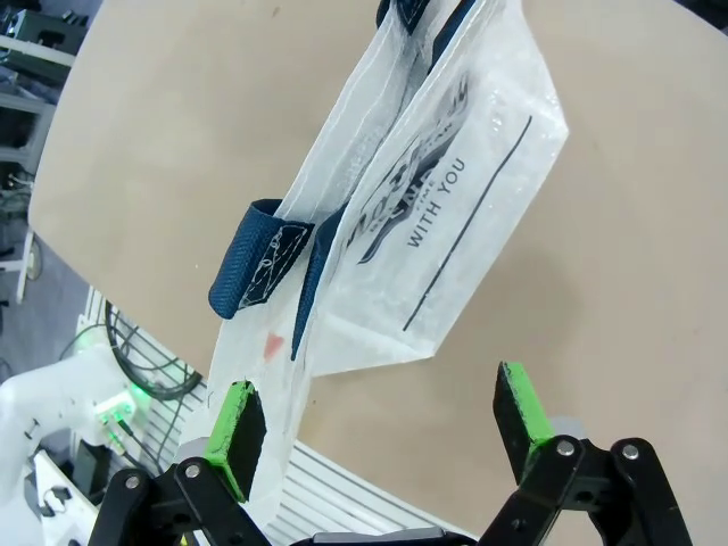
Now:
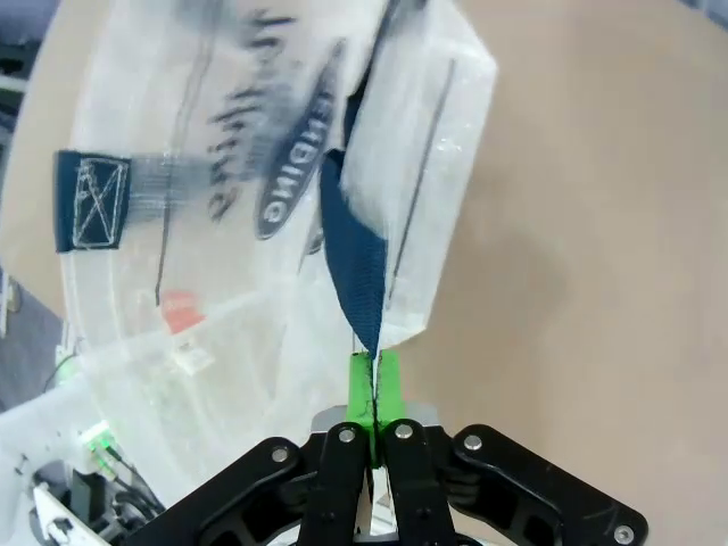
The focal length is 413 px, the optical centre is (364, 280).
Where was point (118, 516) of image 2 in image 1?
hidden
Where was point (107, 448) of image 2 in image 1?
[119, 422]
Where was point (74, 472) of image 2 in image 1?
[81, 442]
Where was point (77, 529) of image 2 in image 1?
[76, 500]
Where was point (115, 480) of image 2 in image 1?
[123, 455]
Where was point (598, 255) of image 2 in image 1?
[639, 275]
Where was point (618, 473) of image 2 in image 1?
hidden
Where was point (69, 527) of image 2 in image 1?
[68, 497]
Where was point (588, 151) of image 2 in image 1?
[638, 175]
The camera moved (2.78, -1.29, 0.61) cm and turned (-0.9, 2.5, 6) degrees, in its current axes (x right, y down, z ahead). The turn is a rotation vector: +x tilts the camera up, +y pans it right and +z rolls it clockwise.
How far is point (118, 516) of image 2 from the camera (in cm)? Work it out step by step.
In image 1: hidden, so can't triangulate
Depth by eye ~ 68.7 cm
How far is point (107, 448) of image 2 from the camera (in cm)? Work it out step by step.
In image 1: (119, 422)
Lens distortion: too large to triangulate
Depth by eye ~ 61.6 cm
